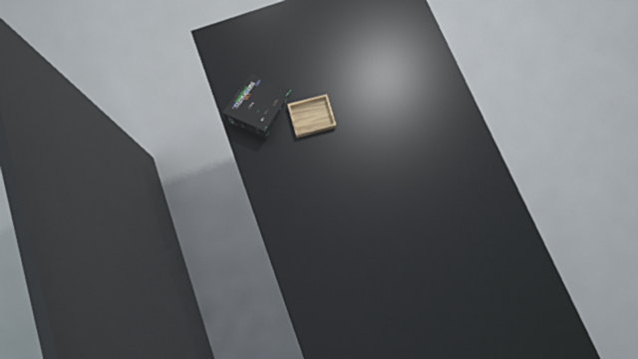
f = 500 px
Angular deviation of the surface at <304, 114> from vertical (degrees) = 90 deg
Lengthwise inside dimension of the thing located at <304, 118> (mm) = 83 mm
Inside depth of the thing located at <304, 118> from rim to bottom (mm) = 12 mm
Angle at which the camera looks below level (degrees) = 76 deg
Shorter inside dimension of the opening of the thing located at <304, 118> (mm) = 67 mm
